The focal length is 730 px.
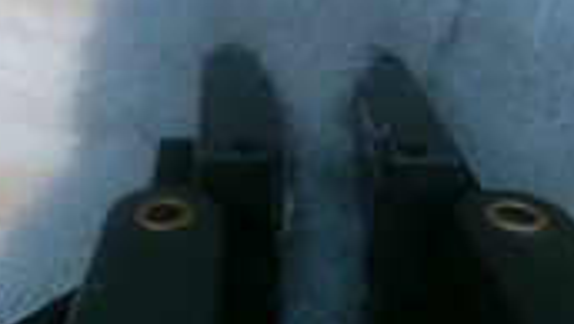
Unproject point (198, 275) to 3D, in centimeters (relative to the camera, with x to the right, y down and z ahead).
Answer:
(-0.8, 0.9, 6.2)

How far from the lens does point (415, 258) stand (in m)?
0.079

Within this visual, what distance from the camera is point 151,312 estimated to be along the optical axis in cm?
5.8

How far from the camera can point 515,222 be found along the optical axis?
0.249ft

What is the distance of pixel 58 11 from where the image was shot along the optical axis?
0.489 ft

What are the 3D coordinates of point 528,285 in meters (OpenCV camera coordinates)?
(0.020, 0.010, 0.065)

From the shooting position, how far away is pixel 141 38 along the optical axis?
0.100 metres

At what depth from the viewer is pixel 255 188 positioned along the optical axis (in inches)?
2.93

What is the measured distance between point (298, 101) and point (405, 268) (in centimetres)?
2.4

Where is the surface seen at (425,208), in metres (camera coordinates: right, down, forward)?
(0.014, 0.005, 0.078)

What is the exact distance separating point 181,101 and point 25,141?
0.180 feet

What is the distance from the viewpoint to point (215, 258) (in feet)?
0.211

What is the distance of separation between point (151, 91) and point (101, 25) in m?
0.055

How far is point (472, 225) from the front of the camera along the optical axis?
73mm

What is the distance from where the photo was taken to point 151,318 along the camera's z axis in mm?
58
